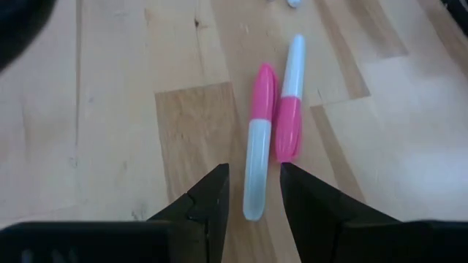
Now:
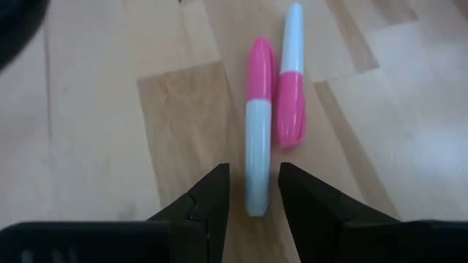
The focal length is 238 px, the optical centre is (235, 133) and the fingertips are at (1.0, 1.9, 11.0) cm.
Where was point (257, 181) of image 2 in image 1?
[254, 189]
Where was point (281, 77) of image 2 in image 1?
[281, 100]
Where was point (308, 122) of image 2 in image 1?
[303, 141]
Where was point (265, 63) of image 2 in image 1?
[268, 87]
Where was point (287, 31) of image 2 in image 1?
[290, 61]
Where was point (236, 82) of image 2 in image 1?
[242, 101]
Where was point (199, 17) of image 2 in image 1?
[213, 43]
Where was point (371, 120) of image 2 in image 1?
[360, 143]
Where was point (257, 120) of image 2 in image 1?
[258, 137]
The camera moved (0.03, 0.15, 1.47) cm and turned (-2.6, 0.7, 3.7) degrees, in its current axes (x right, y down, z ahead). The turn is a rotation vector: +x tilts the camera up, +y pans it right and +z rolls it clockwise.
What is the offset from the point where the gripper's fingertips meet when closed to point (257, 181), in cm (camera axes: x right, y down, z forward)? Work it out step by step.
In image 1: (254, 189)
Lens distortion: small
Corrected for the turn = (254, 189) rotated by (2.6, -0.7, -3.7) degrees = (254, 176)
Parallax in y = 176 - 181 = -5 px, too small to triangulate
Estimated depth ≈ 9.9 cm
Right of the camera = (x - centre x) · depth / focal length = (257 - 235) · 9.9 / 238 = 0.9 cm
Down from the camera = (y - centre y) · depth / focal length = (181 - 133) · 9.9 / 238 = 2.0 cm
Offset = (right, down, depth) - fingertips = (0.9, 2.0, 9.9) - (1.0, 1.9, 11.0) = (-0.1, 0.1, -1.1) cm
Between the fingers? yes
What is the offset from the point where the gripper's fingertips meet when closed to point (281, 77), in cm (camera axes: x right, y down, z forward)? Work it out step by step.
In image 1: (281, 100)
Lens distortion: small
Corrected for the turn = (281, 100) rotated by (2.6, -0.7, -3.7) degrees = (276, 86)
Parallax in y = 86 - 77 = 9 px, too small to triangulate
Estimated depth ≈ 11.5 cm
Right of the camera = (x - centre x) · depth / focal length = (281 - 235) · 11.5 / 238 = 2.2 cm
Down from the camera = (y - centre y) · depth / focal length = (77 - 133) · 11.5 / 238 = -2.7 cm
Offset = (right, down, depth) - fingertips = (2.2, -2.7, 11.5) - (1.0, 1.9, 11.0) = (1.2, -4.6, 0.5) cm
Between the fingers? no
